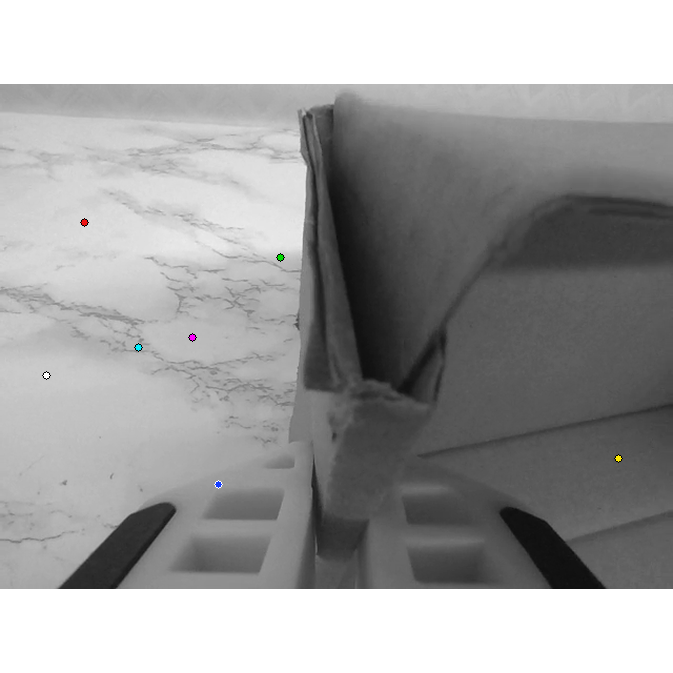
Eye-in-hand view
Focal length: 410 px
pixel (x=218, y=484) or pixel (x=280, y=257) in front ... pixel (x=218, y=484)
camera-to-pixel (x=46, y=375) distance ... 0.201 m
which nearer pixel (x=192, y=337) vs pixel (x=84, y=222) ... pixel (x=192, y=337)
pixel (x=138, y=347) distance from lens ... 0.219 m
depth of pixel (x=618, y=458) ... 0.202 m
